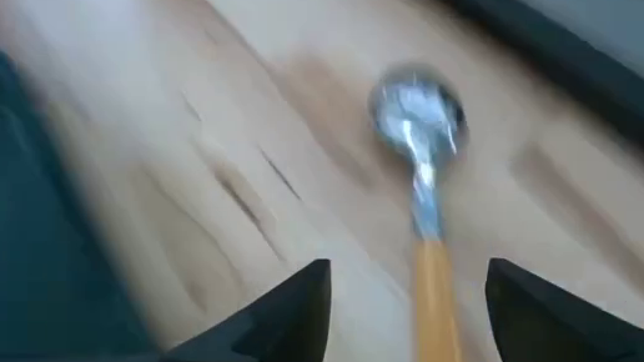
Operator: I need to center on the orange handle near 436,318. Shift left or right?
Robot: right
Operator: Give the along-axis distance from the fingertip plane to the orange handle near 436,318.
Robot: 3.2 centimeters
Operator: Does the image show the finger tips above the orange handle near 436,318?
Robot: yes
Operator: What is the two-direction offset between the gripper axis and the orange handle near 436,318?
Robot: right: 1.4 centimeters and down: 3.6 centimeters
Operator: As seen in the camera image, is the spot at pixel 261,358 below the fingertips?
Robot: yes
